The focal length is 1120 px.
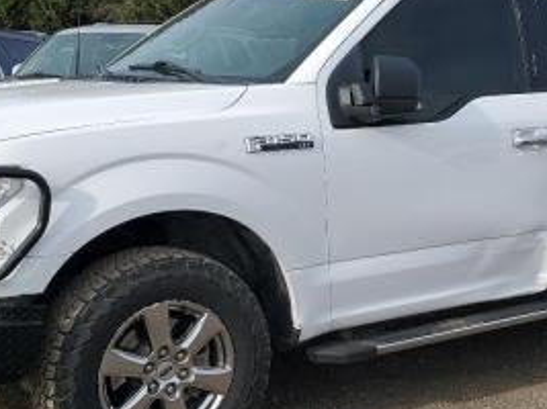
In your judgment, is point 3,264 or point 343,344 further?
point 343,344

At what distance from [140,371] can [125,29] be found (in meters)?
8.37

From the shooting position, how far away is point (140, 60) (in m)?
5.05

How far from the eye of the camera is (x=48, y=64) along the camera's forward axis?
1110cm

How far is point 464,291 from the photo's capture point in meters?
4.73

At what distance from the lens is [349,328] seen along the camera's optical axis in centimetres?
450

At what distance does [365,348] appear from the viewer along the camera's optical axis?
4.33m

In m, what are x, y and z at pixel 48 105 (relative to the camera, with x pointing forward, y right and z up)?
(3.99, -0.79, 0.35)

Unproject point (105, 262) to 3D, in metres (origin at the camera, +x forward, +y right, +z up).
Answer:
(3.92, -0.58, -0.20)

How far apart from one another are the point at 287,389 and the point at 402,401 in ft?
1.82

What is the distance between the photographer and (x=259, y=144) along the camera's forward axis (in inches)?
161

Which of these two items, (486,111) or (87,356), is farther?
(486,111)

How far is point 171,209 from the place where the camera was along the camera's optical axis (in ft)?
12.9

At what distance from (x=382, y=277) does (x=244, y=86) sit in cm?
94

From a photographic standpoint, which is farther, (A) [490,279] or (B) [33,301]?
(A) [490,279]

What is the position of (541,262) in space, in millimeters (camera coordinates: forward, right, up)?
(4993, 1213, -264)

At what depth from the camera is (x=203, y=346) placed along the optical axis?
4.06 m

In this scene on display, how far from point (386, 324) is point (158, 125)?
145 cm

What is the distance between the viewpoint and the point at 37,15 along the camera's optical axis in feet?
113

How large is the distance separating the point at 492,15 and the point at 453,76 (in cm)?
42

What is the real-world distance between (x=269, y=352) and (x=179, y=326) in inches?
14.6
